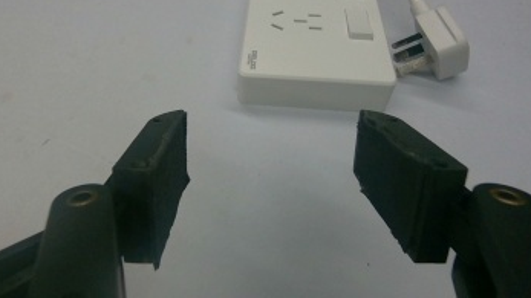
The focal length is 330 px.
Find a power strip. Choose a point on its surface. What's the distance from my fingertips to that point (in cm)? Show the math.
Where the fingertips would meet: at (267, 133), depth ≈ 11.2 cm
Power strip: at (314, 64), depth ≈ 18.5 cm
Ahead = object depth - fingertip depth = 18.5 - 11.2 = 7.3 cm
Right of the fingertips ≈ 3.2 cm
Down from the fingertips ≈ -3.4 cm
Straight-line distance = sqrt(ahead^2 + right^2 + down^2) = sqrt(7.3^2 + 3.2^2 + (-3.4)^2) = 8.7 cm
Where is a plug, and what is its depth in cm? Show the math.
Location: (433, 49)
Edges: (427, 9), (432, 70)
Size in the image = sqrt((432 - 427)^2 + (70 - 9)^2) = 61 px
True size ≈ 3.7 cm
Distance from the camera = focal length * true size / size in the image = 330 * 3.7 / 61 = 20.0 cm
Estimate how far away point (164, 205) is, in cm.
7.6
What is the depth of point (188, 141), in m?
0.185
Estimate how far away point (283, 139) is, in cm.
18.5
